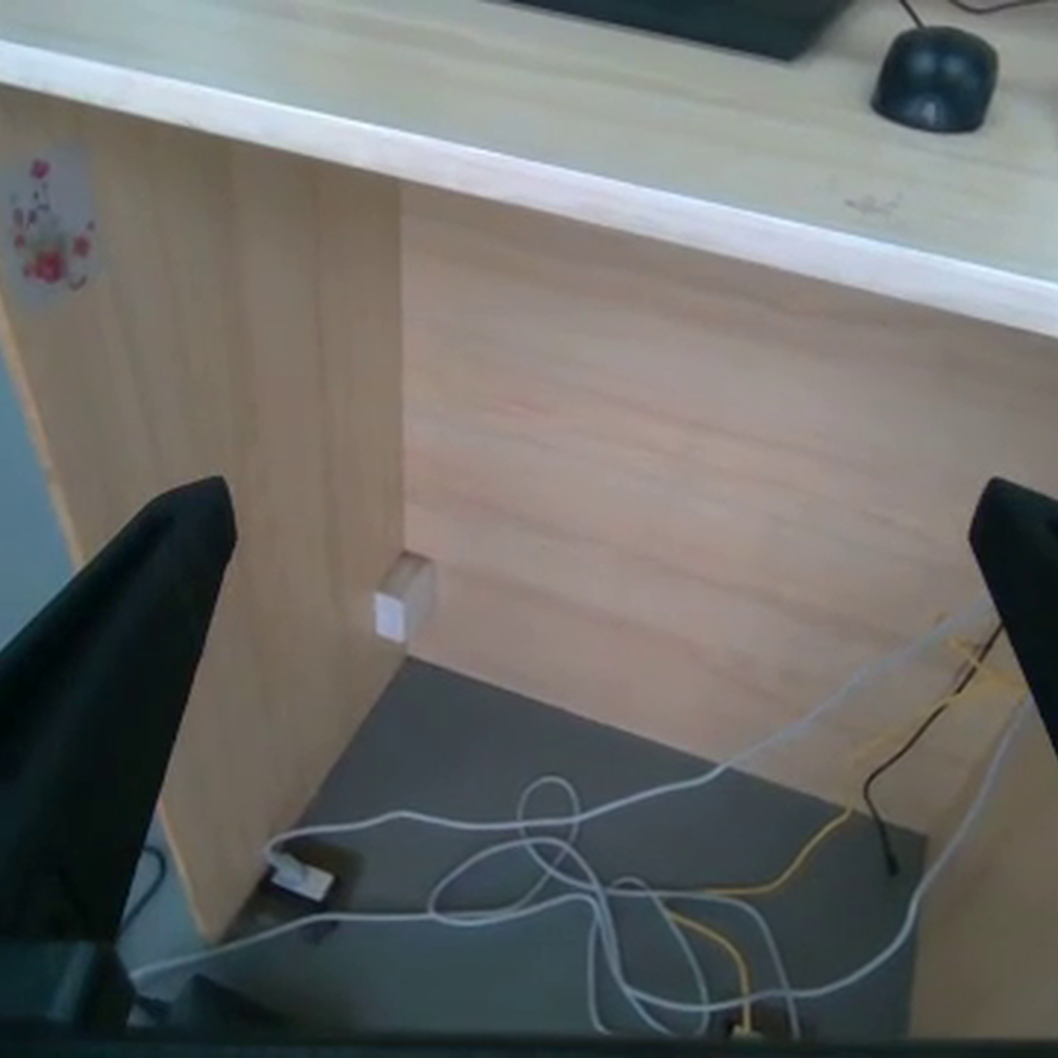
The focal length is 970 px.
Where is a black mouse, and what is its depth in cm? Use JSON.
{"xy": [936, 83], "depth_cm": 43.0}
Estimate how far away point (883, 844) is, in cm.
115.8
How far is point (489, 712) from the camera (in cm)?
126.8
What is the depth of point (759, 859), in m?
1.149
